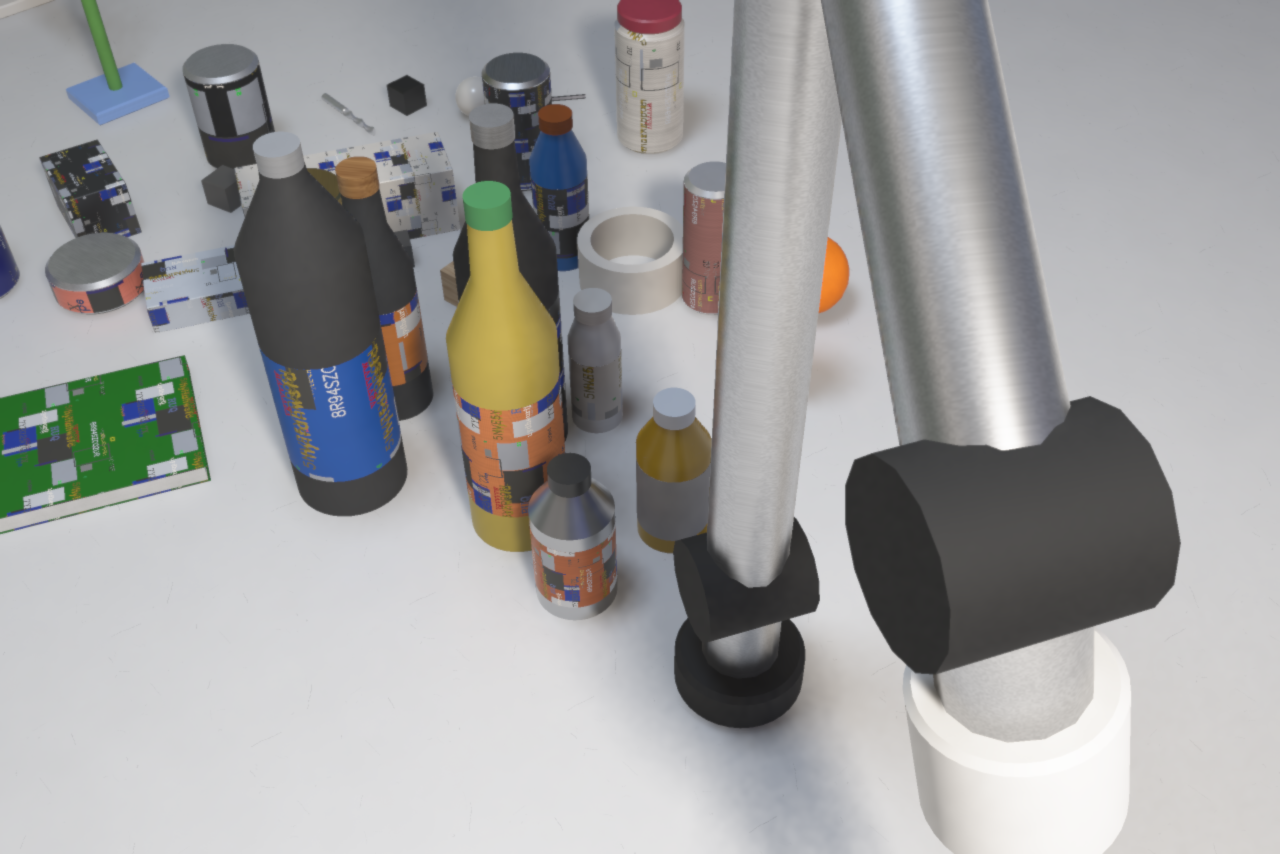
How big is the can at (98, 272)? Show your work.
Real size: about 8.2 cm
Edges: (51, 288), (142, 258)
Size in pixels = sqrt((142 - 51)^2 + (288 - 258)^2) = 96 px
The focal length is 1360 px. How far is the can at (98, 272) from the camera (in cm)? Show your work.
Depth = focal length * real size / size in pixels = 1360 * 8.2 / 96 = 116.2 cm
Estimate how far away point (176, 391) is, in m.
1.142
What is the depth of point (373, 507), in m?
1.065
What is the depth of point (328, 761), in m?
0.908
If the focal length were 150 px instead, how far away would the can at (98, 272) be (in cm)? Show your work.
Depth = focal length * real size / size in pixels = 150 * 8.2 / 96 = 12.8 cm
